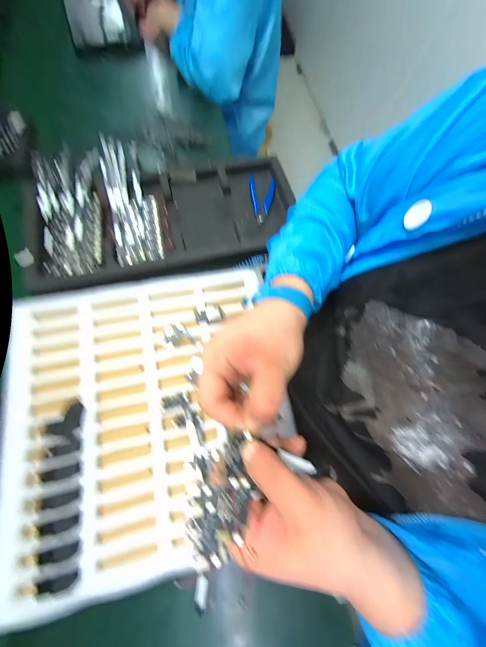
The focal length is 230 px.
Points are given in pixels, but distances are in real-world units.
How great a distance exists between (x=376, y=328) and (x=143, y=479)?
30.4 cm

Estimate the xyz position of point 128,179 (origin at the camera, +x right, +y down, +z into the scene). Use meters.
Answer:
(-0.218, -0.273, 0.431)

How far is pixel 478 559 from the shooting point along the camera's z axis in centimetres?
13.5

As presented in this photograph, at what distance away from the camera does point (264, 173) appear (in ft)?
1.559

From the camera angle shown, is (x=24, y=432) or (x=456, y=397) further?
(x=24, y=432)

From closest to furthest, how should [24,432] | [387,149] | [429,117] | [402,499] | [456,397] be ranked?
[456,397]
[402,499]
[429,117]
[387,149]
[24,432]

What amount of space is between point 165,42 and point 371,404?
3.332 feet

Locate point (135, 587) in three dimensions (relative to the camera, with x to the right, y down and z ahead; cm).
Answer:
(-11.1, 27.3, 23.6)

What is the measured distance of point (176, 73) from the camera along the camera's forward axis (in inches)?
22.20

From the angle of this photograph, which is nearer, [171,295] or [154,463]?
[154,463]

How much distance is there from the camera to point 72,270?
0.371m

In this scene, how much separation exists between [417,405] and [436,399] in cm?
1.5

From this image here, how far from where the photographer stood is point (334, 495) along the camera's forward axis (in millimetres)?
165

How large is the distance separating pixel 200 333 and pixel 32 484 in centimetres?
25.1

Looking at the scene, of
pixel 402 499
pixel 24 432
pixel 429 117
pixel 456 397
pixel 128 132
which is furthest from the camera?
pixel 128 132

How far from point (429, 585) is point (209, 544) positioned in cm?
17.3

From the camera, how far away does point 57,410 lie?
278 mm

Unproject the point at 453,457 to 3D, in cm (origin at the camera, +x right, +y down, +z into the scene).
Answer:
(14.2, 9.0, 15.3)

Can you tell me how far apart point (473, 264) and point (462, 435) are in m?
0.117

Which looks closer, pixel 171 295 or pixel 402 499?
pixel 402 499

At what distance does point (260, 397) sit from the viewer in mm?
161

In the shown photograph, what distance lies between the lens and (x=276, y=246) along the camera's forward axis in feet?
0.859

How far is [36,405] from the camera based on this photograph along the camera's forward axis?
0.919 feet
